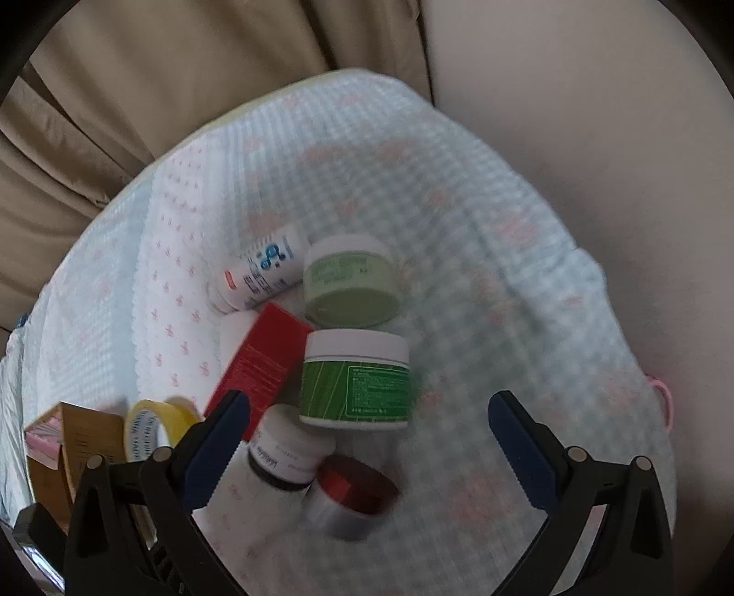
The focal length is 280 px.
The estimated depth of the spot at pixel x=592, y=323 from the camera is 178 mm.
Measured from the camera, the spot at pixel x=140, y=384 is 254 mm away.
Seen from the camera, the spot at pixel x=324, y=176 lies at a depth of 292 mm.
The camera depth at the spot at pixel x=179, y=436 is 185 mm.
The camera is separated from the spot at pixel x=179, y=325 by 267 mm.
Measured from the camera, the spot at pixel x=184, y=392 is 237 mm away.
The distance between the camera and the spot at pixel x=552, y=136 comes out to 291 mm.
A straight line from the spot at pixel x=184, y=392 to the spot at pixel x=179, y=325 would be 78 mm long.
